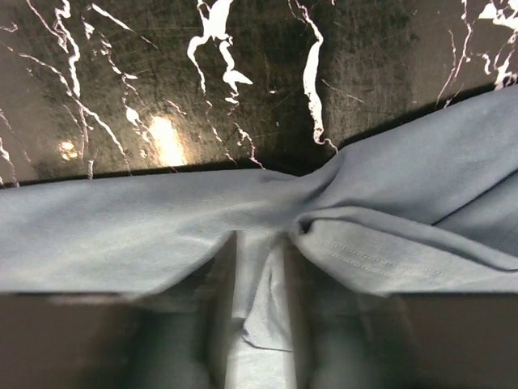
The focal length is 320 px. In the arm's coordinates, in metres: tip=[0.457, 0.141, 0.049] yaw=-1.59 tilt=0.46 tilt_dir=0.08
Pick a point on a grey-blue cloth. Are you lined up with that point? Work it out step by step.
Grey-blue cloth: at (413, 208)
Spot straight below the gripper: (261, 216)
Gap right in the picture ≈ 0.078 m
Gap up in the picture ≈ 0.007 m
Picture right, in the arm's axes = (cos(yaw), sin(yaw)) = (cos(-1.59), sin(-1.59)) = (-0.019, -1.000)
Picture up, in the arm's axes = (-sin(yaw), cos(yaw)) = (1.000, -0.019)
Move = gap right × picture right + gap up × picture up = 0.078 × (-0.019, -1.000) + 0.007 × (1.000, -0.019) = (0.006, -0.078) m
New position = tip + move = (0.457, 0.141) + (0.006, -0.078) = (0.463, 0.063) m
Distance to move = √(0.006² + (-0.078)²) = 0.078 m
Lined up (within 0.02 m)? 0.078 ≥ 0.02, so no
